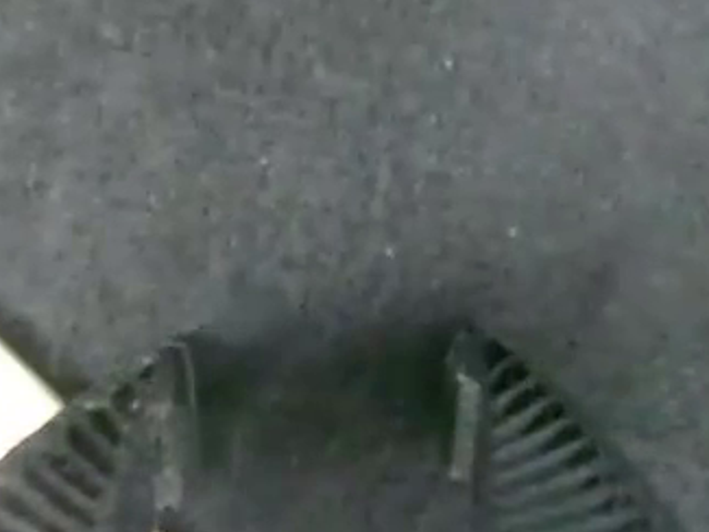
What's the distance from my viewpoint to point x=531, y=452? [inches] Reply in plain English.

In this image, the depth of point x=531, y=452 is roughly 4.1 inches.

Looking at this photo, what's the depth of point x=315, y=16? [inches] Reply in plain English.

From where the picture was taken, point x=315, y=16 is about 4.4 inches away.

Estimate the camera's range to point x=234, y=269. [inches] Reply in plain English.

Point x=234, y=269 appears at a camera distance of 4.7 inches.

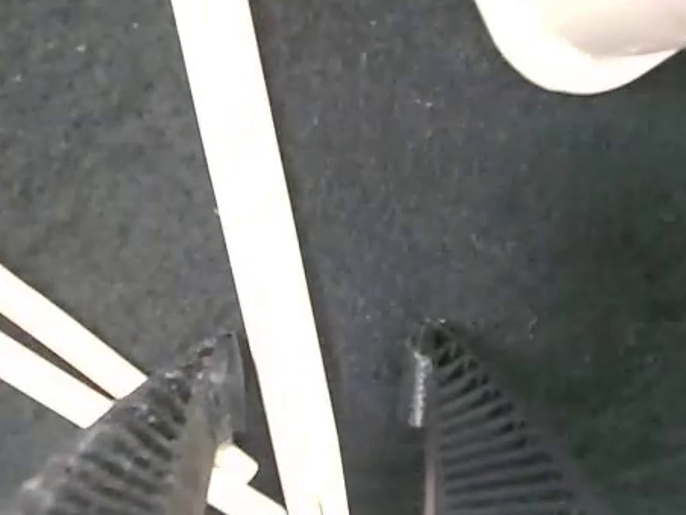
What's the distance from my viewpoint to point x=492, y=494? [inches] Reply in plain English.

In this image, the depth of point x=492, y=494 is roughly 3.5 inches.

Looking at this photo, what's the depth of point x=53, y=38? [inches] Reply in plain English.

From where the picture was taken, point x=53, y=38 is about 4.1 inches away.

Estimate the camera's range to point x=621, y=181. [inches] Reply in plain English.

Point x=621, y=181 appears at a camera distance of 5.1 inches.

